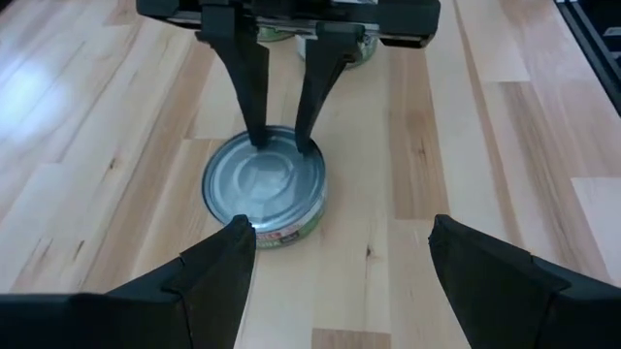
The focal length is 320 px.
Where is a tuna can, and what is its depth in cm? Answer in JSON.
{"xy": [264, 184], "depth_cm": 22.0}
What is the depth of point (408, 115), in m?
0.28
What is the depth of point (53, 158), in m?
0.29
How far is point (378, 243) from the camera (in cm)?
21.6
